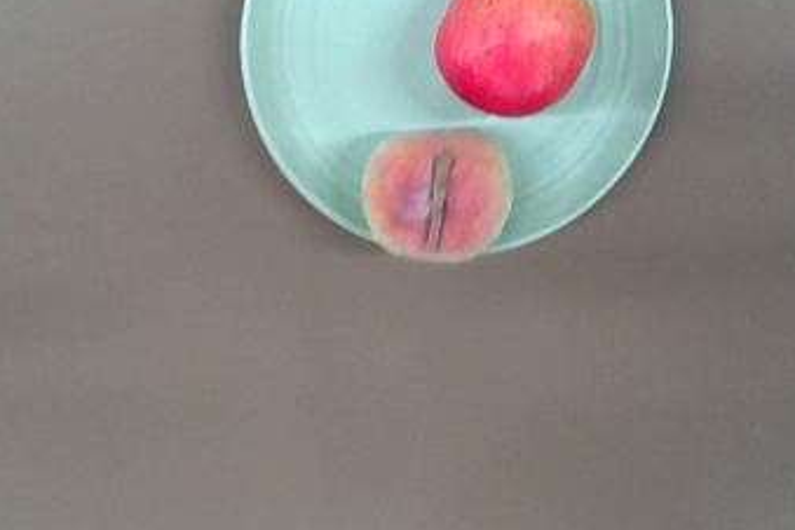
**Question:** Estimate the peach near (x=435, y=188)'s real width, not how big it looks in the image.
**Answer:** Approximately 74mm

**Question:** Guess how far the peach near (x=435, y=188) is from the lens.
**Answer:** Approximately 445mm

